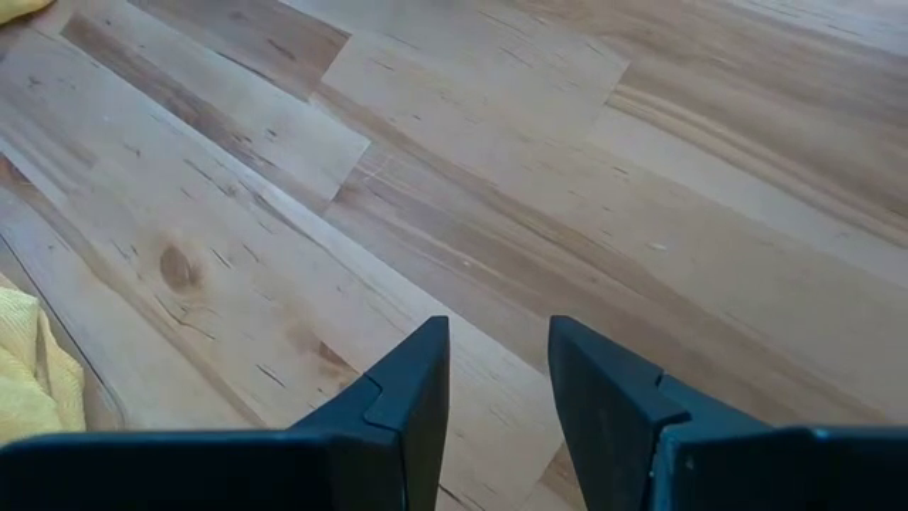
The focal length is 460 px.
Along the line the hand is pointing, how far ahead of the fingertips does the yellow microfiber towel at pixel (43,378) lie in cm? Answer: 10.2 cm
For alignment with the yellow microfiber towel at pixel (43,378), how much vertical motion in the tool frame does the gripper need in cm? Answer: Down 8.5 cm
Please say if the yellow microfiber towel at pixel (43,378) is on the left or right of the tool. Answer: Left
